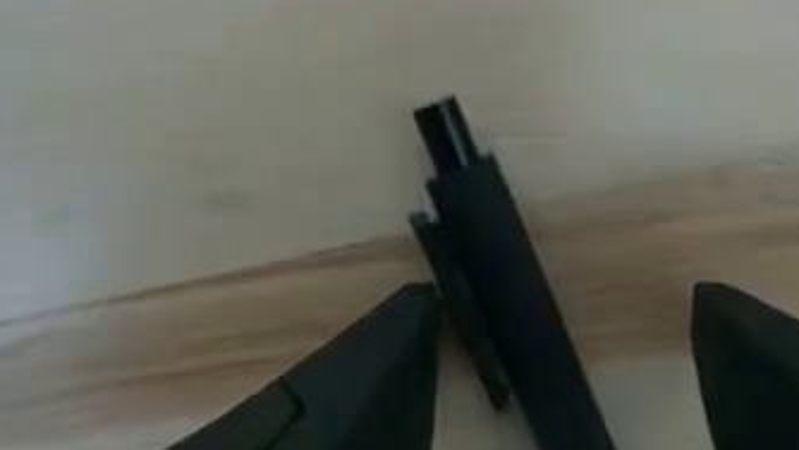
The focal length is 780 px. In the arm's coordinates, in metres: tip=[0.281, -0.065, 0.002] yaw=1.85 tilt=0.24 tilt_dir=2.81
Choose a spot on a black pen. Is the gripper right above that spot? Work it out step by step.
Black pen: at (513, 319)
Where the gripper would land: (563, 308)
Error right in the image ≈ -0.008 m
Error up in the image ≈ -0.001 m
Image right, in the arm's axes = (cos(yaw), sin(yaw)) = (cos(1.85), sin(1.85)) = (-0.276, 0.961)
Image up, in the arm's axes = (-sin(yaw), cos(yaw)) = (-0.961, -0.276)
Move = error right * image right + error up * image up = -0.008 * (-0.276, 0.961) + (-0.001) * (-0.961, -0.276) = (0.003, -0.007) m
Target = tip + move = (0.281, -0.065) + (0.003, -0.007) = (0.284, -0.072) m
Distance to move = sqrt(0.003^2 + (-0.007)^2) = 0.008 m
Lined up (within 0.02 m)? 0.008 < 0.02, so yes
